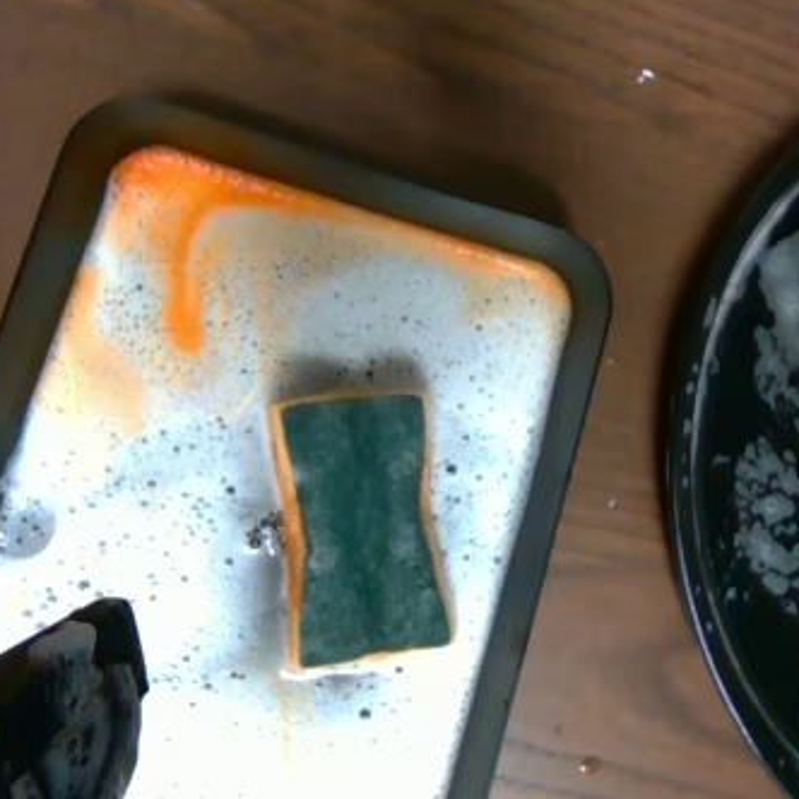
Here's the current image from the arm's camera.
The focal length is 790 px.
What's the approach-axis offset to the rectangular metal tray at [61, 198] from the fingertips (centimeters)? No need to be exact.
19cm
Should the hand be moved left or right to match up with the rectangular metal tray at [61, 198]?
left
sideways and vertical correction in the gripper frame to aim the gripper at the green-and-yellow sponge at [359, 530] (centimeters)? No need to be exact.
4cm to the left, 9cm down
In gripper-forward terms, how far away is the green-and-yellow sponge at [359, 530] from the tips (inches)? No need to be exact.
5in
